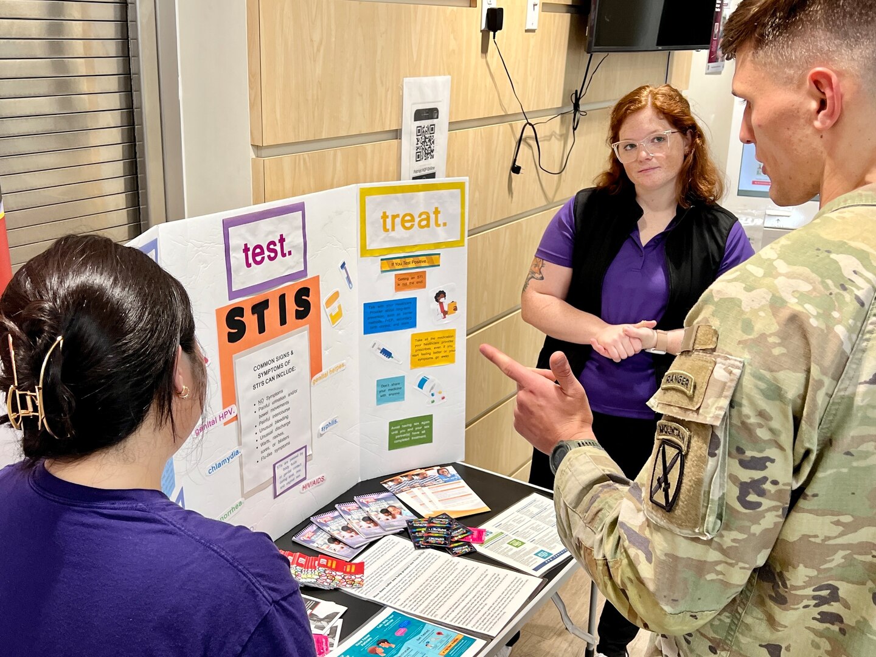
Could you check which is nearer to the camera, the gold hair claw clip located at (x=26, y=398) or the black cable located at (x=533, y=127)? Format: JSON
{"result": "gold hair claw clip"}
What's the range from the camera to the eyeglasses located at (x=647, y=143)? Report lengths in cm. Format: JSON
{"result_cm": 237}
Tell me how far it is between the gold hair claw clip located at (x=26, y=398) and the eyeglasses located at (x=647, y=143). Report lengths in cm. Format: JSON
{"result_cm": 141}
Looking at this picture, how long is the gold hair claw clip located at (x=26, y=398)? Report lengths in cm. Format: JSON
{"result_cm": 11}
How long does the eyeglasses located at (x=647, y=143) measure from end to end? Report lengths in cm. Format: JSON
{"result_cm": 13}
